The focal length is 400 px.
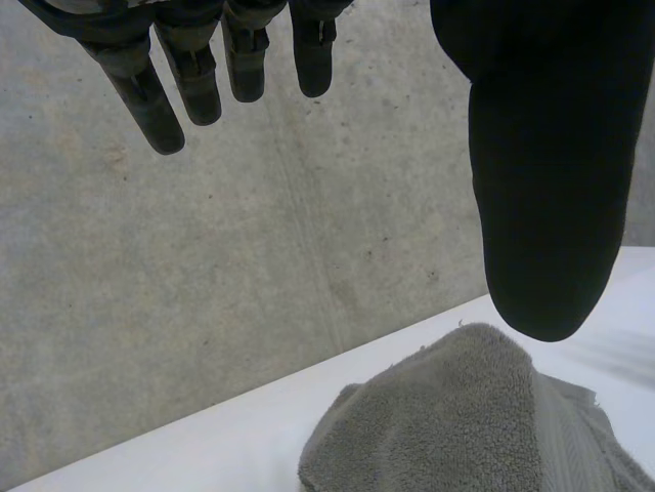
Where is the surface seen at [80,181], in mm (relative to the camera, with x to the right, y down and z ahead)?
(-357, -97, 573)

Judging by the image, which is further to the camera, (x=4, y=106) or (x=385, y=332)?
(x=385, y=332)

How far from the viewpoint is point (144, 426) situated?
613mm

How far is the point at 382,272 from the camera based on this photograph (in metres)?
0.73

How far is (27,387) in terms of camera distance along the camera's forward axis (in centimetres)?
56.2

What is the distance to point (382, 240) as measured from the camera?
73.0 cm

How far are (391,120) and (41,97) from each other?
0.54 meters

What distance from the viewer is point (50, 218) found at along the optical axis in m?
0.56

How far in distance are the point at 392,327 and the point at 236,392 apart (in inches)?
11.64

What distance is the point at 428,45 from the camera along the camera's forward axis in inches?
29.22

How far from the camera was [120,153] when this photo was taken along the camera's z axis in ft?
1.93

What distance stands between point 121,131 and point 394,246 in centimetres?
48.2

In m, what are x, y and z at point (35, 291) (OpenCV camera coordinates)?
(-0.413, 0.059, 0.560)

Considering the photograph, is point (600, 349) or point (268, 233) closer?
point (600, 349)

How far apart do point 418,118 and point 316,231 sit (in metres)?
0.29

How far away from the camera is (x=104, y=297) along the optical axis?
58.9 cm

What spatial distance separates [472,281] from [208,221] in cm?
51.3

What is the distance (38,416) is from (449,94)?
0.86 m

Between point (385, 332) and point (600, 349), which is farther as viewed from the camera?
point (385, 332)

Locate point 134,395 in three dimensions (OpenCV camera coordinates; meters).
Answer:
(-0.295, 0.222, 0.607)

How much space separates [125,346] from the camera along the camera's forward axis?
1.972ft
